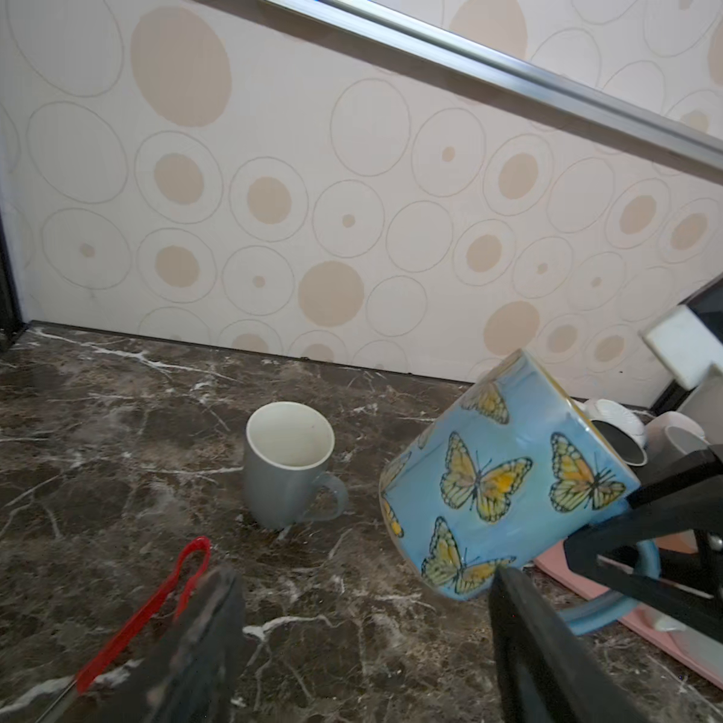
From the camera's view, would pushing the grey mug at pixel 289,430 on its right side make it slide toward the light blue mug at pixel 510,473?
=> no
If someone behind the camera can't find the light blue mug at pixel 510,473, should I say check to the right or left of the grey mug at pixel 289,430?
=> right
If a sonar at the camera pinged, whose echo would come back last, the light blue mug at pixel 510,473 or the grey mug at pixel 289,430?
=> the grey mug
